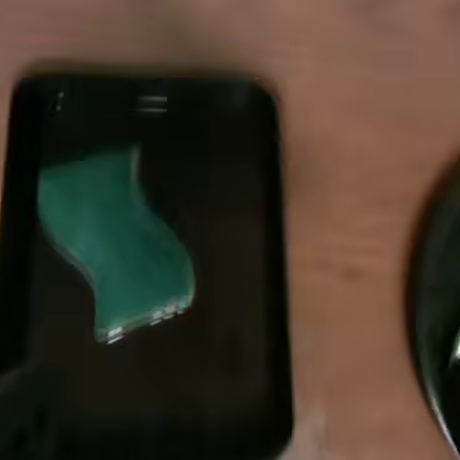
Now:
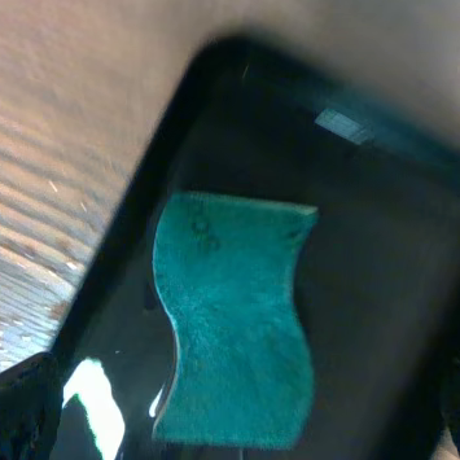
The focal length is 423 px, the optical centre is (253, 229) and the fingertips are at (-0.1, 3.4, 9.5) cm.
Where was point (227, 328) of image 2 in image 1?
[113, 244]
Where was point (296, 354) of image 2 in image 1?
[167, 239]
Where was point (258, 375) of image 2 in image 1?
[147, 265]
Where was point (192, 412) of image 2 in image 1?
[115, 310]
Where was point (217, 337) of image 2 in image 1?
[109, 253]
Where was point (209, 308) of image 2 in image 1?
[96, 237]
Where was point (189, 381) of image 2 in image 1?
[103, 289]
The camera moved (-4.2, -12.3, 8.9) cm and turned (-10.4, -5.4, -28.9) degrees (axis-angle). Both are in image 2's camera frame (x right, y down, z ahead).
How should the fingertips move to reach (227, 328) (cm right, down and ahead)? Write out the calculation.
In image 1: (113, 244)
Lens distortion: small
Without the rotation = (113, 244) rotated by (10.4, 5.4, 28.9) degrees = (181, 110)
Disparity in y = 110 - 328 = -218 px
Pixels from centre = 110 - 229 = -119 px
Depth = (focal length * move down - pixels from centre * move ahead) / disparity = (423 * (-12.3) - (-119) * 8.9) / (-218) = (-5202.9 - (-1059.1)) / (-218) = -4143.8 / (-218) = 19.0 cm
Right of the camera = (x - centre x) * depth / focal length = (227 - 253) * 19.0 / 423 = -1.2 cm
Down from the camera = (y - centre y) * depth / focal length = (328 - 229) * 19.0 / 423 = 4.4 cm
From the fingertips = (right, down, depth) - fingertips = (-1.2, 4.4, 19.0) - (-0.1, 3.4, 9.5) = (-1.1, 1.0, 9.5) cm
Is that point where the fingertips would close? no
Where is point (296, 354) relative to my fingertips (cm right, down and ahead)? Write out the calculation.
In image 1: (167, 239)
Lens distortion: small
Without the rotation = (167, 239) rotated by (10.4, 5.4, 28.9) degrees = (230, 132)
Disparity in y = 132 - 354 = -222 px
Pixels from centre = 132 - 229 = -97 px
Depth = (focal length * move down - pixels from centre * move ahead) / disparity = (423 * (-12.3) - (-97) * 8.9) / (-222) = (-5202.9 - (-863.3)) / (-222) = -4339.6 / (-222) = 19.5 cm
Right of the camera = (x - centre x) * depth / focal length = (296 - 253) * 19.5 / 423 = 2.0 cm
Down from the camera = (y - centre y) * depth / focal length = (354 - 229) * 19.5 / 423 = 5.8 cm
From the fingertips = (right, down, depth) - fingertips = (2.0, 5.8, 19.5) - (-0.1, 3.4, 9.5) = (2.1, 2.4, 10.0) cm
Is that point where the fingertips would close? no
